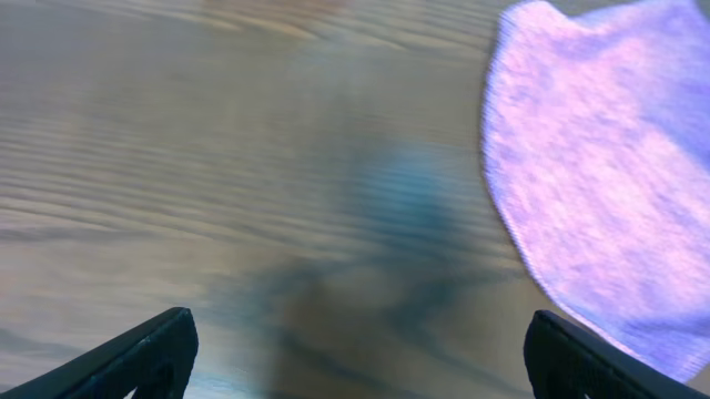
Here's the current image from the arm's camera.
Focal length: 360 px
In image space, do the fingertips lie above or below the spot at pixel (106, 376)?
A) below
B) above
B) above
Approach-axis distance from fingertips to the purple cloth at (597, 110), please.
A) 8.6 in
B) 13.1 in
A) 8.6 in
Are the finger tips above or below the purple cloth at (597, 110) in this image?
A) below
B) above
A) below
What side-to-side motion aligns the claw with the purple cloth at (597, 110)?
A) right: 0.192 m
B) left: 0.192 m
A) right: 0.192 m
